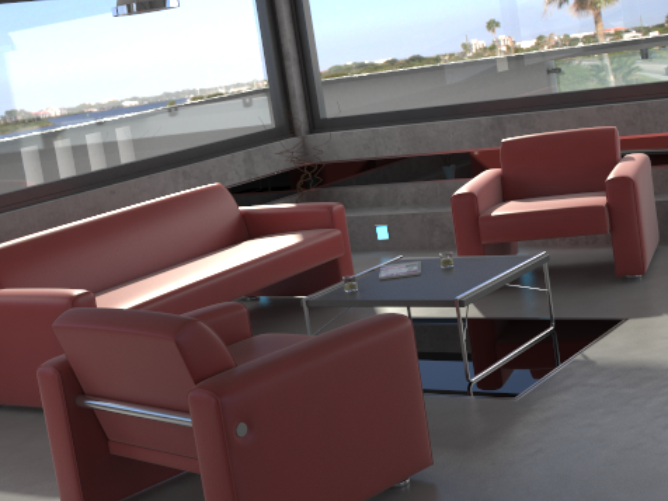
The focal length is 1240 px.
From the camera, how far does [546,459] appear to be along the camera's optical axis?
5.01 m

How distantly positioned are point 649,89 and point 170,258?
12.3ft

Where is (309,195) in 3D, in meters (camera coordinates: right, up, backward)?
(-0.22, 0.48, -10.92)

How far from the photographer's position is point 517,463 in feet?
16.4

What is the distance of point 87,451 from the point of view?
16.4 ft

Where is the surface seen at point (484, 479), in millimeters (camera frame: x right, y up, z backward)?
(584, -887, -4894)

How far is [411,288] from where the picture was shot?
21.5 ft

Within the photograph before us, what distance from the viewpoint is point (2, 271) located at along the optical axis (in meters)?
7.06

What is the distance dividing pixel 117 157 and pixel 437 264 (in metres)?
3.15

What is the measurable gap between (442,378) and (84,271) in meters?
2.42

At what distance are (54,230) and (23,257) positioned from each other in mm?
360

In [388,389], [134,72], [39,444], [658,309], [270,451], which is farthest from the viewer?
[134,72]

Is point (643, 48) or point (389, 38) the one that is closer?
point (643, 48)

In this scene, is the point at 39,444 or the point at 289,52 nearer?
the point at 39,444

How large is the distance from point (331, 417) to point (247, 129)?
6.16m

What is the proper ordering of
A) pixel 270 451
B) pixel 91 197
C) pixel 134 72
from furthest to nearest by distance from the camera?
1. pixel 134 72
2. pixel 91 197
3. pixel 270 451

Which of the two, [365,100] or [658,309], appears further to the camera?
[365,100]

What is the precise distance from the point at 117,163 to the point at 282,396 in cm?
513

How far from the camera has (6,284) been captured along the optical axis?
23.1ft

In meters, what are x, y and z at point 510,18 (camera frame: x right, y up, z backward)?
(1.37, 1.81, -9.72)

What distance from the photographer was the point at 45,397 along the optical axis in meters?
5.00

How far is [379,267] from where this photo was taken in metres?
7.23

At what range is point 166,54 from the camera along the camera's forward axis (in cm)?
966
